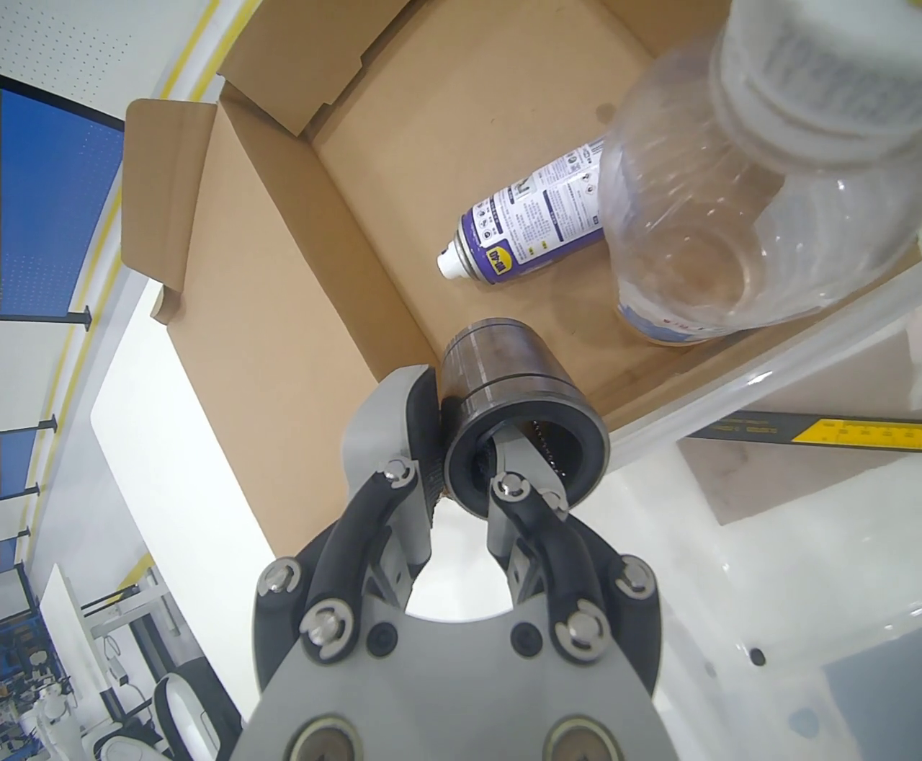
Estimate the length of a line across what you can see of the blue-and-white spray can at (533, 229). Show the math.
Physical size ≈ 4.5 cm
Edge pixels: (511, 184), (550, 262)
Apparent size = sqrt((550 - 511)^2 + (262 - 184)^2) = 87 px
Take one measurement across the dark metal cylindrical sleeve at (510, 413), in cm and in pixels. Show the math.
Physical size ≈ 4.5 cm
Edge pixels: (440, 425), (588, 402)
Apparent size = sqrt((588 - 440)^2 + (425 - 402)^2) = 150 px
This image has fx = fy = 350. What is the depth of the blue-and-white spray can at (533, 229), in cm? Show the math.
Depth = focal length * physical size / apparent size = 350 * 4.5 / 87 = 18.1 cm
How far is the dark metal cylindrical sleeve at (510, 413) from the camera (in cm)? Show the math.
Depth = focal length * physical size / apparent size = 350 * 4.5 / 150 = 10.5 cm
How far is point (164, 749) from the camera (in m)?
1.670
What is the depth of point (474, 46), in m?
0.208
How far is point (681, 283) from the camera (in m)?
0.076
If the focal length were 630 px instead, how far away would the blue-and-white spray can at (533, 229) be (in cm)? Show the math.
Depth = focal length * physical size / apparent size = 630 * 4.5 / 87 = 32.6 cm
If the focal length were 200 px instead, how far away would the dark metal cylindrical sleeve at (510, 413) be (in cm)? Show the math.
Depth = focal length * physical size / apparent size = 200 * 4.5 / 150 = 6.0 cm
